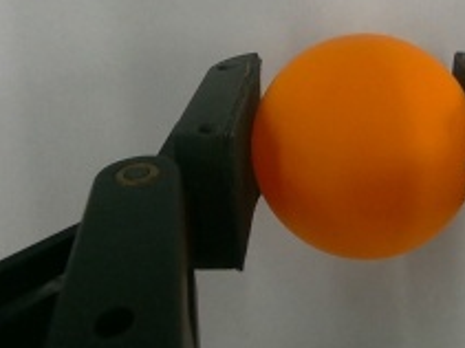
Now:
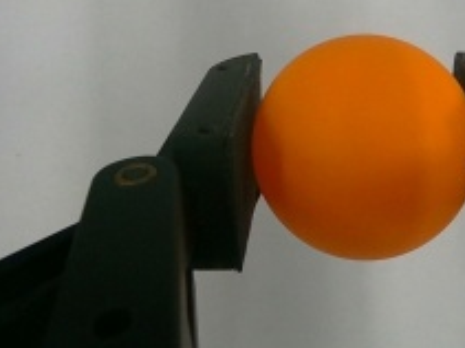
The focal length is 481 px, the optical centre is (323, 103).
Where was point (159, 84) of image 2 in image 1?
out of view
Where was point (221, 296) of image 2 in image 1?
hidden
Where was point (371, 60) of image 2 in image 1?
moved
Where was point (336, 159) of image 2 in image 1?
moved
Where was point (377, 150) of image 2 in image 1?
moved
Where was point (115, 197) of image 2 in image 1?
on the gripper
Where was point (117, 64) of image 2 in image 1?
out of view
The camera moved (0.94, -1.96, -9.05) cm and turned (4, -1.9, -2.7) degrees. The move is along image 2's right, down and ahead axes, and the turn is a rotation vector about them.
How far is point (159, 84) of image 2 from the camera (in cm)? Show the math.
Match in image 1: out of view, so can't triangulate
Depth ≈ 21.1 cm
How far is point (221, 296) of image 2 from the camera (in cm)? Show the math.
Match in image 1: hidden, so can't triangulate
Depth ≈ 20.2 cm
